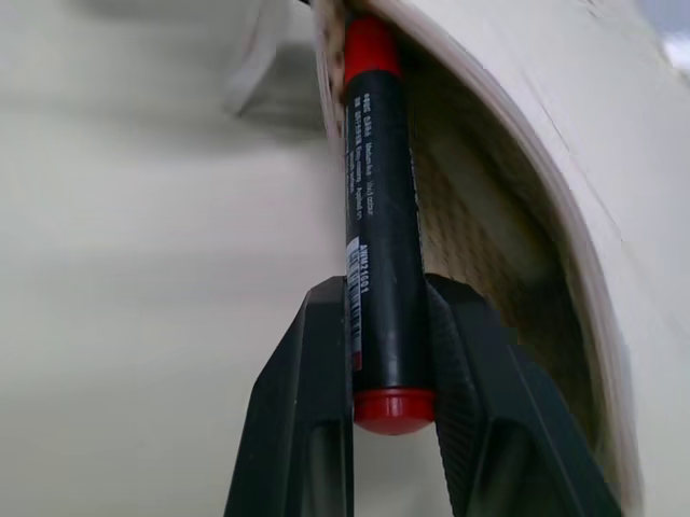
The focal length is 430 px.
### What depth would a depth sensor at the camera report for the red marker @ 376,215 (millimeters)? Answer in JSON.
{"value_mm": 98}

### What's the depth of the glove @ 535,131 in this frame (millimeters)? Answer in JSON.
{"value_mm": null}

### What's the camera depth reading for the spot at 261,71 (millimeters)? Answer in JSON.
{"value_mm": 170}

